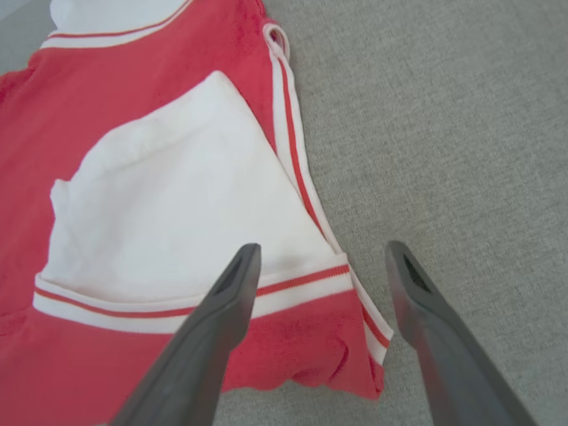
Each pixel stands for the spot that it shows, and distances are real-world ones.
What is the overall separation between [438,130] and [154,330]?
6.59 inches

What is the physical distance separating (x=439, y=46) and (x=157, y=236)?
6.85 inches

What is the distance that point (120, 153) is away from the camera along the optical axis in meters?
0.190

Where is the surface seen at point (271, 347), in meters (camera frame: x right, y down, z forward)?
(-0.006, 0.059, 0.134)

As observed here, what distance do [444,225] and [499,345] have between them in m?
0.055

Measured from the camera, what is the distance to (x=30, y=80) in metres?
0.237

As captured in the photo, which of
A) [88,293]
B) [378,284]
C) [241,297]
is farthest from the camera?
[88,293]

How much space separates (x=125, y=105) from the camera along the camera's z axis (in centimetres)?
20.6

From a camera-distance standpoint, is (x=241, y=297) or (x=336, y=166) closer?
(x=241, y=297)

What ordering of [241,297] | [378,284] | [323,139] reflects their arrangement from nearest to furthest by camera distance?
[241,297]
[378,284]
[323,139]

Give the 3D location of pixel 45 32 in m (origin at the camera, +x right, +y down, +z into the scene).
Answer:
(-0.188, -0.142, 0.281)

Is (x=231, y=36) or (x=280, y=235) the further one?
(x=231, y=36)

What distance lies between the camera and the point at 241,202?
16.5 centimetres

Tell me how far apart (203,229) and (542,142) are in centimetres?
16.5

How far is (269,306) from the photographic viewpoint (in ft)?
0.453

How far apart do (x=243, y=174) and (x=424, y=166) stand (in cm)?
8.9

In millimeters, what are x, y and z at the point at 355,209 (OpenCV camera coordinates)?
(33, -2, 143)

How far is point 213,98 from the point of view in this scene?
0.181 metres

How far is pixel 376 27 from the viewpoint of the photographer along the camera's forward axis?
0.543ft

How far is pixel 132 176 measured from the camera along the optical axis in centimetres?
18.9

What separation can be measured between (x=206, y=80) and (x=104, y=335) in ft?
0.476

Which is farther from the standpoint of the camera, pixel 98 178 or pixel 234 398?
pixel 98 178

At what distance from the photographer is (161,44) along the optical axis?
0.209 meters
